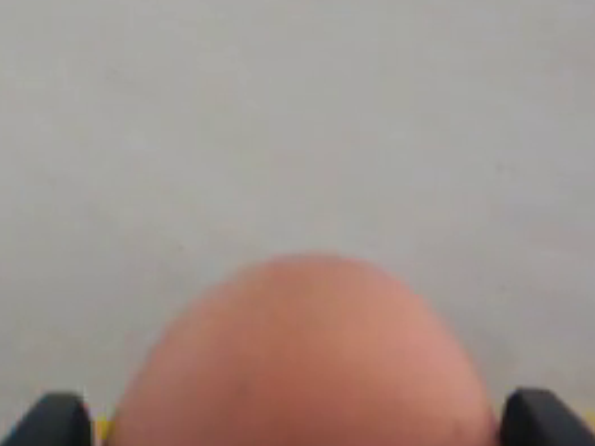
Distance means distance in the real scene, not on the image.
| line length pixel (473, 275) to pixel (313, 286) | 11 inches |
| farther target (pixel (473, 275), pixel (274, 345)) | Pixel (473, 275) |
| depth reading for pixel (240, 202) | 17 inches |
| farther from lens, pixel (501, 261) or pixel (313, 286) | Pixel (501, 261) |
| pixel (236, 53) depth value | 19 inches |
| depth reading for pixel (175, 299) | 16 inches |
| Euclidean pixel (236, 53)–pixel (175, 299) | 5 inches |
